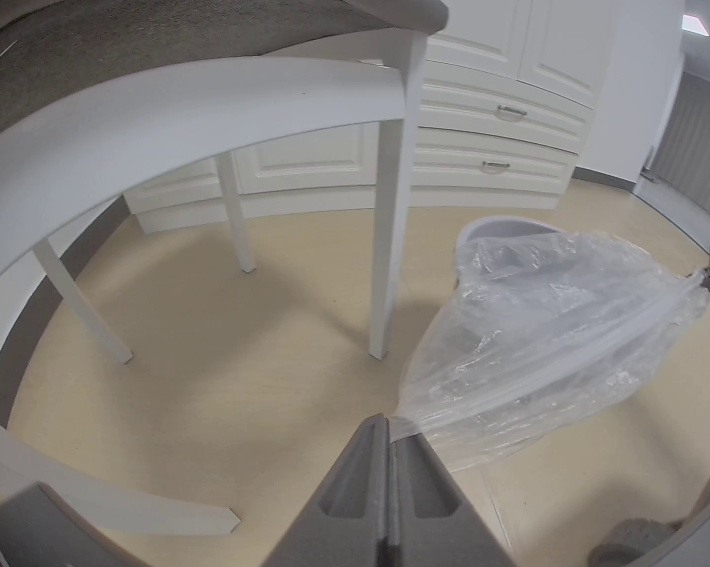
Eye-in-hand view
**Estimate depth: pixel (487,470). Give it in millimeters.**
I'd estimate 265 mm.

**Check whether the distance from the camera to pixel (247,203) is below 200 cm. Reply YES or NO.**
YES

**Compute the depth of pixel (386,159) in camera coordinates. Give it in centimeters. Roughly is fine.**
It's about 21 cm away.

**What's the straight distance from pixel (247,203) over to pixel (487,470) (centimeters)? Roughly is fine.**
roughly 85 cm

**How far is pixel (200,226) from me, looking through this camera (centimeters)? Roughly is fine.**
I'd say 75 cm.

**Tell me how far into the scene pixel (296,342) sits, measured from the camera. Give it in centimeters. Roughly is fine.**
Close to 43 cm.

